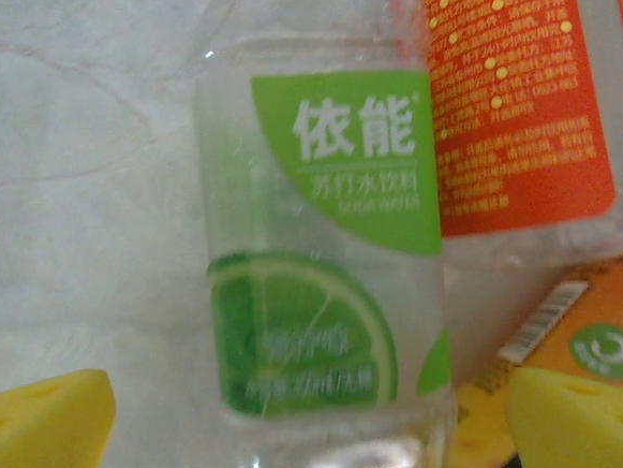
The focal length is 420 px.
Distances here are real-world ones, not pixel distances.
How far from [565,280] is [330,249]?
105mm

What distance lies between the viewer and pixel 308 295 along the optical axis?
88 millimetres

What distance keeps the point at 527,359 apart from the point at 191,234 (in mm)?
113

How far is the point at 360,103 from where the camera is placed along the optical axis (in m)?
0.088

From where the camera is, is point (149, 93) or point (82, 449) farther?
point (149, 93)

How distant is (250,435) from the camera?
9.5cm

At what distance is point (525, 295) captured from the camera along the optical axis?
0.524 feet

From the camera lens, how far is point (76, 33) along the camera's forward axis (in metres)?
0.129

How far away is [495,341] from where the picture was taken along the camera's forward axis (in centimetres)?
15.9

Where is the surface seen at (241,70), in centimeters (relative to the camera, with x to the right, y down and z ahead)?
(-1.5, -3.4, 8.8)

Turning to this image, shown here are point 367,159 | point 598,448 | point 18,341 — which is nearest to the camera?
point 598,448

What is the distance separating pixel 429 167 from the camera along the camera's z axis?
9.5cm

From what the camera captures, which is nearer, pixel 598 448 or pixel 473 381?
pixel 598 448

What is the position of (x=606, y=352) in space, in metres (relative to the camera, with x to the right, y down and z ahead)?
(0.081, 0.032, 0.115)

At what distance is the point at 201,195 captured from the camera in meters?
0.138

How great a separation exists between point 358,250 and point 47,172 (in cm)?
10.4

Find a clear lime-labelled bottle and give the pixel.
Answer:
(323, 274)

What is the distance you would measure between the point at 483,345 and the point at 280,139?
0.118 m
